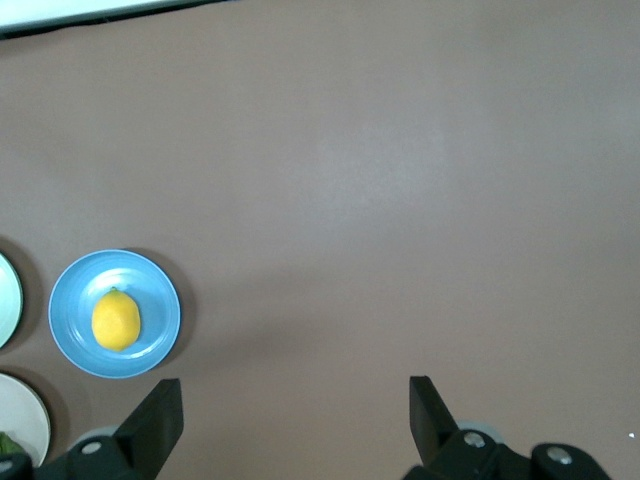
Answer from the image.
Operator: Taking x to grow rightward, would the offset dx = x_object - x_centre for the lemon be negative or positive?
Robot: negative
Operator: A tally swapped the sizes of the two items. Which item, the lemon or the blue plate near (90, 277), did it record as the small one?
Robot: the blue plate
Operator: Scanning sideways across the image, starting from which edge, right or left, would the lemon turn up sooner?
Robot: left
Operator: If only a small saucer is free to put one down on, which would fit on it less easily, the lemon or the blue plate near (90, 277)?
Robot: the blue plate
